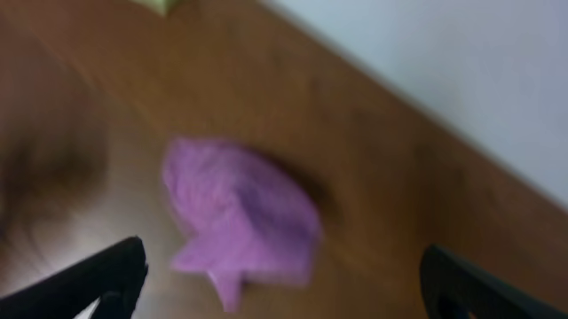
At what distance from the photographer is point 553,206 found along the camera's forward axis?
1.898ft

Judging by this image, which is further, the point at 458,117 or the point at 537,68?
the point at 458,117

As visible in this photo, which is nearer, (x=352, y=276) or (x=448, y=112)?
(x=352, y=276)

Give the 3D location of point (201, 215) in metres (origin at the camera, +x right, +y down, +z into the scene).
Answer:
(-0.130, 0.093, 0.465)

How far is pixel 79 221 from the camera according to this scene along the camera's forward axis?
0.437 m

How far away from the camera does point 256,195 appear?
1.593 ft

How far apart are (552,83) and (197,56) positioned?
587 millimetres

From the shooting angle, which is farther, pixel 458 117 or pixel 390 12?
pixel 458 117

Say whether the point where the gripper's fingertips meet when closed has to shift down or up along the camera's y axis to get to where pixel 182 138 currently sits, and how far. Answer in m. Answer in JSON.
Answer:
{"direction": "up", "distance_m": 0.069}

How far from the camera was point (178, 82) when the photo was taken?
520 mm

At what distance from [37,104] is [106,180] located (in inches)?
6.91

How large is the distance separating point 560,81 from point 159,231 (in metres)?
0.654

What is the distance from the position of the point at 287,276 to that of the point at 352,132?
0.932 ft

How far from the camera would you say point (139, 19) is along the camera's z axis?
1.775 ft

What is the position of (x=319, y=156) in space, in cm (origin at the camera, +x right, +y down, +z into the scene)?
(7.0, -0.3, 52.6)

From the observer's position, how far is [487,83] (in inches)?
19.41

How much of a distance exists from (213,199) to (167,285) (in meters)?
0.145

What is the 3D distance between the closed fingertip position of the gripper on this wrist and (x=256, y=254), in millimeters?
389

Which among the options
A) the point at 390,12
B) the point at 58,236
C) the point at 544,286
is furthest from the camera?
the point at 544,286

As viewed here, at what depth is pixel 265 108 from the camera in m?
0.534

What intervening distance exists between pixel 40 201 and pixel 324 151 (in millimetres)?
464

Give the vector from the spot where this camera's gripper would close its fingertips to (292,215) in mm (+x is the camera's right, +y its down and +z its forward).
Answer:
(19, 63, 394)

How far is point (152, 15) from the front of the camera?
0.548 m

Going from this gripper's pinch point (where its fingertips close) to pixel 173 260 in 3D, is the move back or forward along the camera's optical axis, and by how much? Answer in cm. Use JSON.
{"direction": "forward", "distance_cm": 34.8}

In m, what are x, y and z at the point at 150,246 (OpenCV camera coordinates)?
(-0.203, 0.137, 0.443)

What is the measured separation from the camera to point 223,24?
0.567 meters

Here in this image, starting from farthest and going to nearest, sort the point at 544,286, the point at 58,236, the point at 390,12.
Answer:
1. the point at 544,286
2. the point at 390,12
3. the point at 58,236
